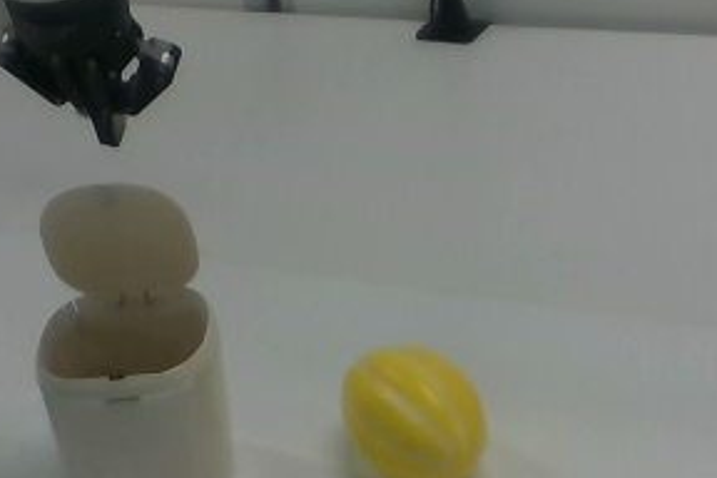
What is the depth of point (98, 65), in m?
0.971
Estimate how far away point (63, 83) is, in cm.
100.2
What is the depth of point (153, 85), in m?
0.987
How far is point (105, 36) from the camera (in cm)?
93.9
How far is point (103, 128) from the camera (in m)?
1.050
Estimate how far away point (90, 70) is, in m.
0.978
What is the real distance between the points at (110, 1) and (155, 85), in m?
0.078
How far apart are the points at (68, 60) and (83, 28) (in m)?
0.065
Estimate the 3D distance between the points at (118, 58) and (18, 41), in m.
0.073
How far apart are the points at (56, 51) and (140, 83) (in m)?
0.073
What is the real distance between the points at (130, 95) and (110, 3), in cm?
9.0
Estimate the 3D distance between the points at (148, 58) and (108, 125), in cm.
8.2
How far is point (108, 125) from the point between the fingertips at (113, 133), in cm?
2.7
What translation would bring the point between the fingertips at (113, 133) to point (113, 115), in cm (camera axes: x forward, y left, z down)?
-3.2, -0.3, -0.8
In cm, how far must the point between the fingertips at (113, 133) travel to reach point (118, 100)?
5.2
